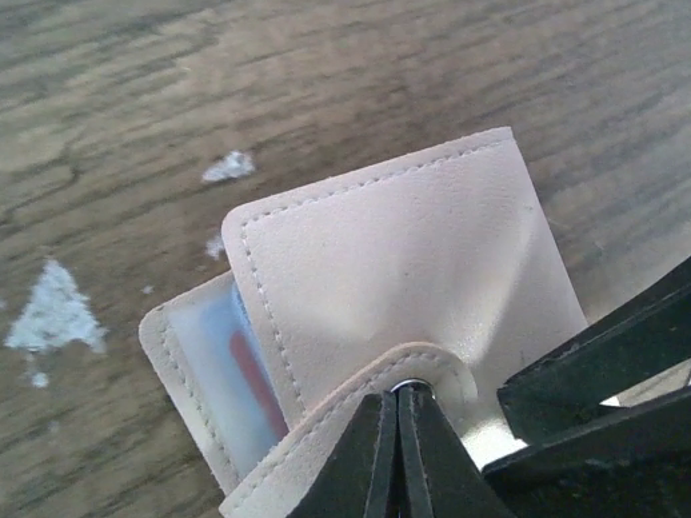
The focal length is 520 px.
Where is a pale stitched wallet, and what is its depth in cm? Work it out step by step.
Pixel: (414, 266)
Opposite edges: (175, 403), (561, 261)
Span in pixels = sqrt((561 - 175)**2 + (403 - 261)**2) = 411 px
Actual span ~ 8.3 cm
Distance = focal length * actual span / span in pixels = 520 * 8.3 / 411 = 10.5 cm
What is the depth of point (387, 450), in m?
0.07
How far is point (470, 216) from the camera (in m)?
0.11
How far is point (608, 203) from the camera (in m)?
0.14
